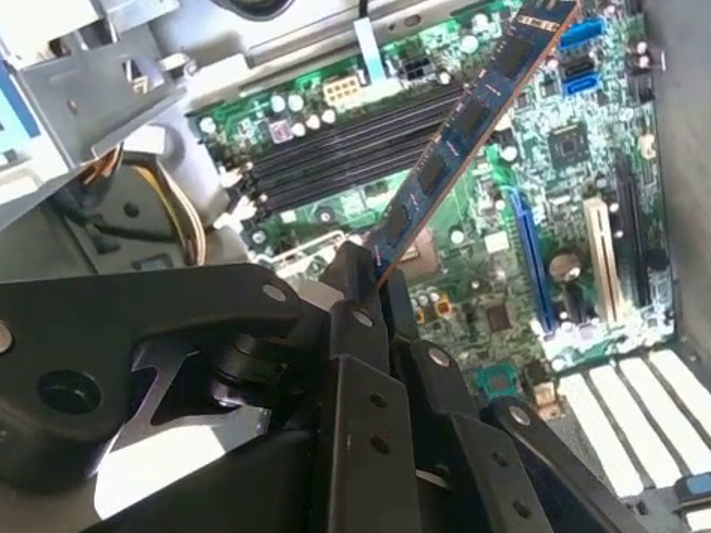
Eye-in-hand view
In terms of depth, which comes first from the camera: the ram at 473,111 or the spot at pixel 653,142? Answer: The ram at 473,111, by the look of it.
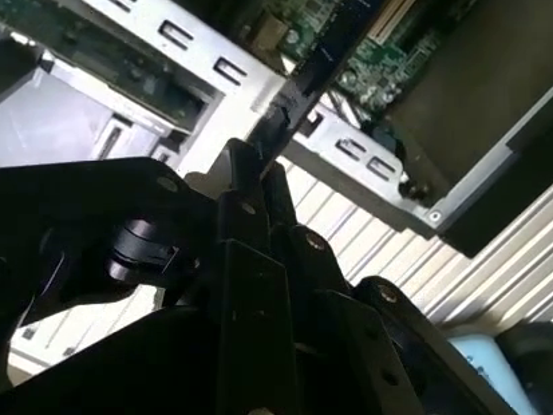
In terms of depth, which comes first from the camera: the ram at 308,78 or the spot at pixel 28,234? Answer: The spot at pixel 28,234, by the look of it.
